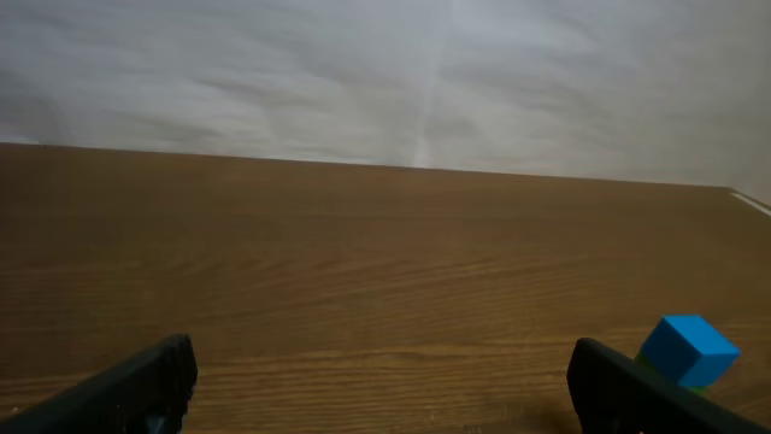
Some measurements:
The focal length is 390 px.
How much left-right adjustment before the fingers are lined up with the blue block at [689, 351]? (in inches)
right by 6.8 in
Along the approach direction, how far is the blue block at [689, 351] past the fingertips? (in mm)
about 105 mm
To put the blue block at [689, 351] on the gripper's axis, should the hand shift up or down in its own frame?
down
